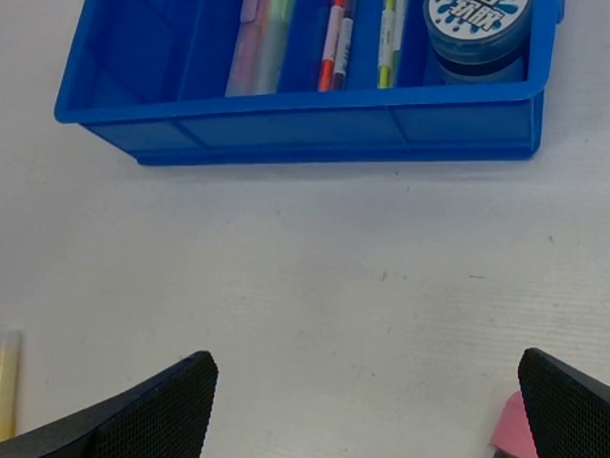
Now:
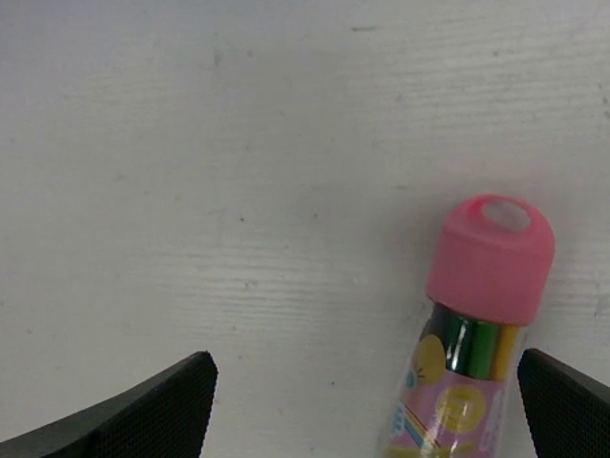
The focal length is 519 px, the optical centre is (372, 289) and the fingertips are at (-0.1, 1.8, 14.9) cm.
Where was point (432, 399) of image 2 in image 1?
out of view
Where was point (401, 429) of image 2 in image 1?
out of view
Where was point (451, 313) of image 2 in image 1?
[506, 456]
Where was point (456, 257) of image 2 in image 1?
[514, 416]
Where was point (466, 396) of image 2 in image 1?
out of view
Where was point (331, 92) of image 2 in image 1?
[449, 308]
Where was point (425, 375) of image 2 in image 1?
out of view
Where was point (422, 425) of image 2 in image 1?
out of view
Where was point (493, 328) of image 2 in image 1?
out of view
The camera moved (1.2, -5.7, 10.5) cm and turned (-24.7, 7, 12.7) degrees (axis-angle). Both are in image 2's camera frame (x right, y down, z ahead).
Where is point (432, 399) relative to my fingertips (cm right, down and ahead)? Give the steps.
Same point in image 1: out of view, so can't triangulate
Depth ≈ 19.1 cm
Right of the camera = (x − centre x) × depth / focal length = (432 − 372) × 19.1 / 519 = 2.2 cm
Down from the camera = (y − centre y) × depth / focal length = (399 − 289) × 19.1 / 519 = 4.0 cm
From the fingertips = (right, down, depth) − fingertips = (2.2, 4.0, 19.1) − (-0.1, 1.8, 14.9) = (2.3, 2.2, 4.2) cm
Is that point where the fingertips would close? no
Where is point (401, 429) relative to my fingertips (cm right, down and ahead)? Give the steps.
Same point in image 1: out of view, so can't triangulate
Depth ≈ 20.2 cm
Right of the camera = (x − centre x) × depth / focal length = (401 − 372) × 20.2 / 519 = 1.1 cm
Down from the camera = (y − centre y) × depth / focal length = (429 − 289) × 20.2 / 519 = 5.4 cm
From the fingertips = (right, down, depth) − fingertips = (1.1, 5.4, 20.2) − (-0.1, 1.8, 14.9) = (1.2, 3.6, 5.3) cm
Is that point where the fingertips would close? no
